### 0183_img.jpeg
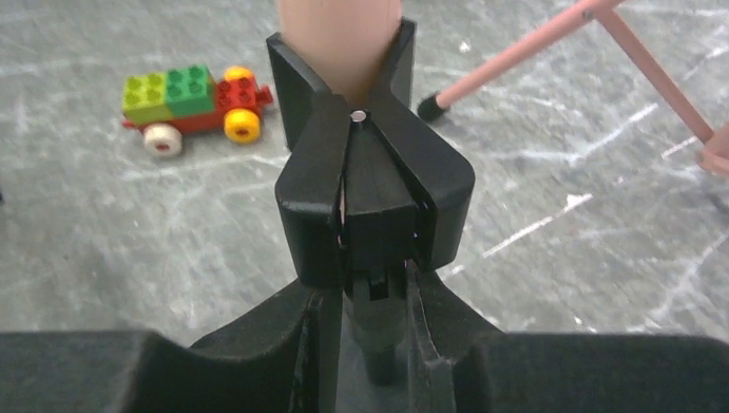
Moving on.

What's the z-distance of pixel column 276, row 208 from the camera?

Its depth is about 13.9 inches.

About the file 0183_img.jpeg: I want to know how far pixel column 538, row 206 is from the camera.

Maybe 13.1 inches.

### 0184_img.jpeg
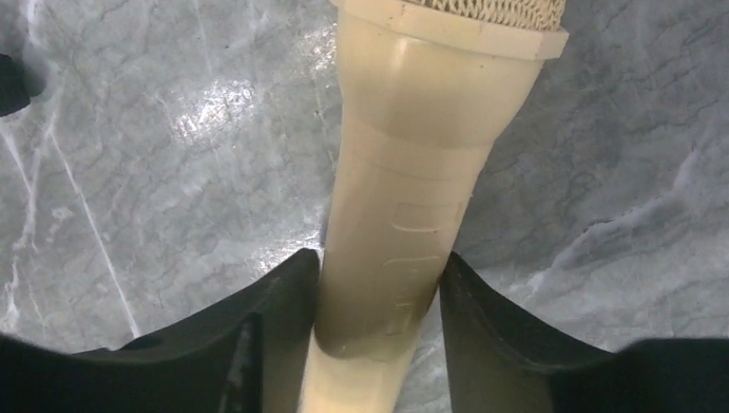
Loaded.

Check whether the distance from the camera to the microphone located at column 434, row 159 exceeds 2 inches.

yes

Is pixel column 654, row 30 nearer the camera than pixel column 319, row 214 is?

yes

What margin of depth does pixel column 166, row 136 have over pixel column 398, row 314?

Just about 1.1 inches.

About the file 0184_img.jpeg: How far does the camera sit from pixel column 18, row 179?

Depth: 7.0 inches.

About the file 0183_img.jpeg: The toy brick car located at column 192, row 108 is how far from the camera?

Maybe 14.2 inches.

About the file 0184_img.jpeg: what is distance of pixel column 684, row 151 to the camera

4.7 inches.

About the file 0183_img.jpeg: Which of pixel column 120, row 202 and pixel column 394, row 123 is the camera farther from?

It's pixel column 120, row 202.

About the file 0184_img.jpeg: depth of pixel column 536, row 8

Its depth is about 3.4 inches.

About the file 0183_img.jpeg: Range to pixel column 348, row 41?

It's 4.5 inches away.

